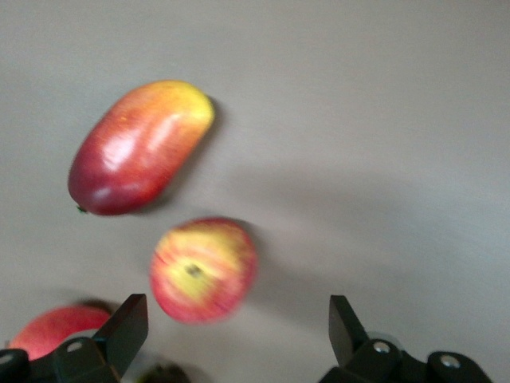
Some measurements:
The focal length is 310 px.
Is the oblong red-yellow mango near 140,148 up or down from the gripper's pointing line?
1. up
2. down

1

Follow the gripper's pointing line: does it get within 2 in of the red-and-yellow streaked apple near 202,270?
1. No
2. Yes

2

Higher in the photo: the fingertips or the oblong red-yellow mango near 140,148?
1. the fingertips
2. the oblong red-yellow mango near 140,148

2

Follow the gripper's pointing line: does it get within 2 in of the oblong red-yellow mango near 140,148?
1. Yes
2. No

2

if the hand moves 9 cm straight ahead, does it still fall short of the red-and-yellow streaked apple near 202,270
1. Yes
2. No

2

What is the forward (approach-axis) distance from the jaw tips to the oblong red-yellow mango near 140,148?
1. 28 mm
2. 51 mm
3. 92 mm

2

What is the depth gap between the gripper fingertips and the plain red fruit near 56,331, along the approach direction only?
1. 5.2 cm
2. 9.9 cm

1

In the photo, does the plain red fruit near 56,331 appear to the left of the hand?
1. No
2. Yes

2

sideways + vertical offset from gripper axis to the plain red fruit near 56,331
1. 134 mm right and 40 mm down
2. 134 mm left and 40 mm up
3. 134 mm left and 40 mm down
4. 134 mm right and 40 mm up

3

